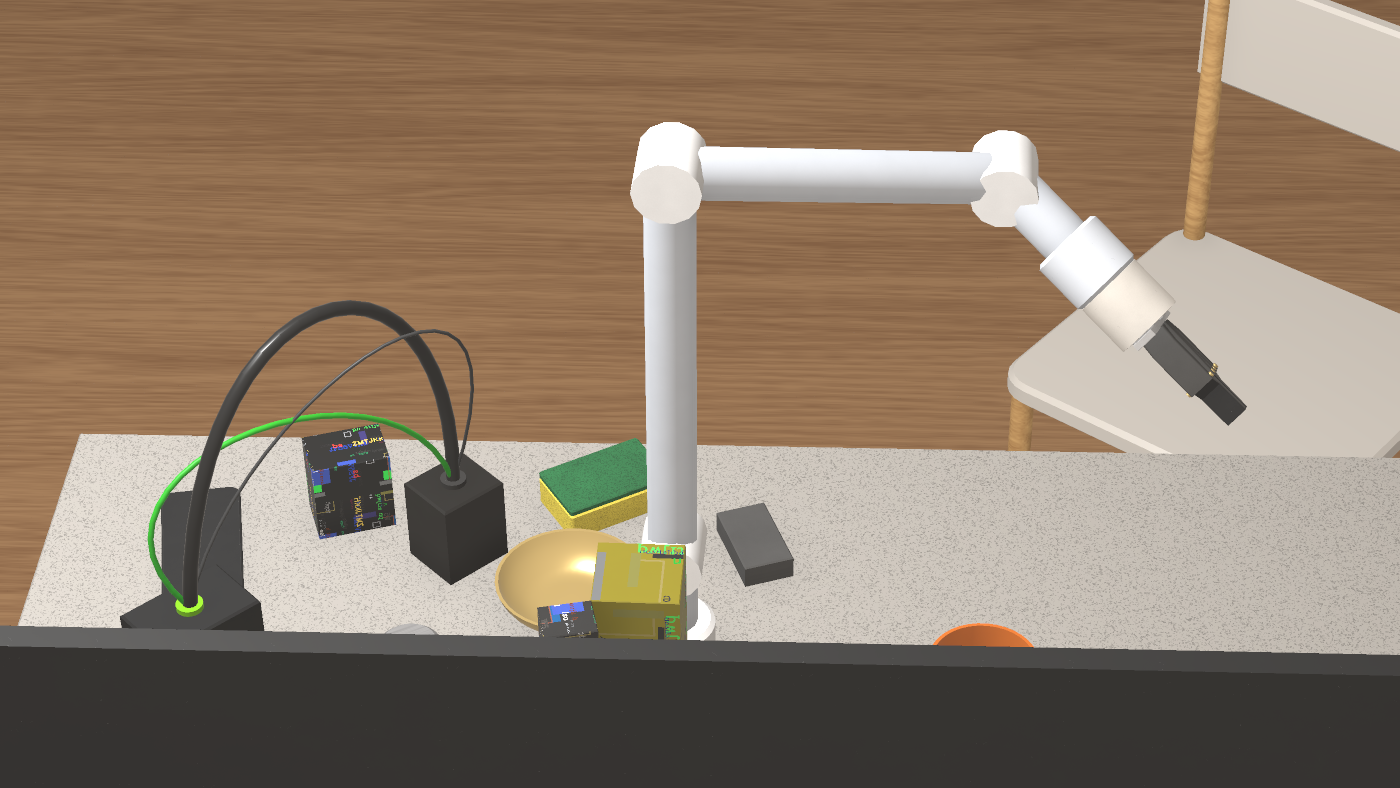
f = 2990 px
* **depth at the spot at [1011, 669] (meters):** 1.96
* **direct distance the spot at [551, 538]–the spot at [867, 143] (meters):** 2.26
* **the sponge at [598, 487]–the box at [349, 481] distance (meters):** 0.23
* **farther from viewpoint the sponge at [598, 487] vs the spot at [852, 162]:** sponge at [598, 487]
